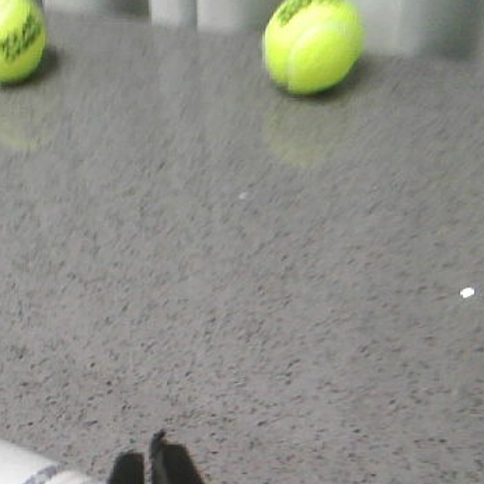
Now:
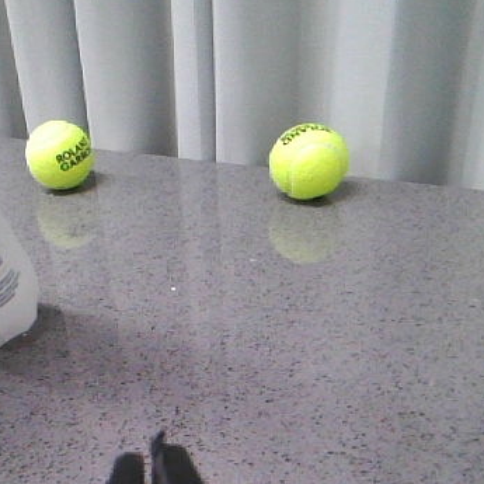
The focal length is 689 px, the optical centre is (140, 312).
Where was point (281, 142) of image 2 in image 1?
[279, 18]
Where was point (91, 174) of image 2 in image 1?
[44, 57]
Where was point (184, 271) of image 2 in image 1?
[161, 215]
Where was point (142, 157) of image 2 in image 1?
[106, 23]
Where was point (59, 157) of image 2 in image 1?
[2, 46]
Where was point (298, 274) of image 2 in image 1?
[297, 217]
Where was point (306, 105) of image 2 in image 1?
out of view
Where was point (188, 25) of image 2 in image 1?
out of view
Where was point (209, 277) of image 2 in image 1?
[191, 224]
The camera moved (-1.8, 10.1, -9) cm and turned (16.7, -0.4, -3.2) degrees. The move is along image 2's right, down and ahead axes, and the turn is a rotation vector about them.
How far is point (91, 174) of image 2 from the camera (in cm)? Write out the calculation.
Same point in image 1: (44, 57)
Lens distortion: small
Corrected for the turn = (44, 57) rotated by (-16.7, 0.4, 3.2) degrees = (63, 264)
Disparity in y = 264 - 174 = 90 px
Pixels from centre = 264 - 312 = -48 px
Depth = (focal length · move down - pixels from centre · move ahead) / disparity = (689 · 10.1 - (-48) · (-9)) / 90 = (6958.9 - 432) / 90 = 6526.9 / 90 = 72.5 cm
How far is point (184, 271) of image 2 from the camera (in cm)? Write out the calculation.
Same point in image 1: (161, 215)
Lens distortion: small
Corrected for the turn = (161, 215) rotated by (-16.7, 0.4, 3.2) degrees = (166, 419)
Disparity in y = 419 - 271 = 148 px
Pixels from centre = 419 - 312 = 107 px
Depth = (focal length · move down - pixels from centre · move ahead) / disparity = (689 · 10.1 - 107 · (-9)) / 148 = (6958.9 - (-963)) / 148 = 7921.9 / 148 = 53.5 cm
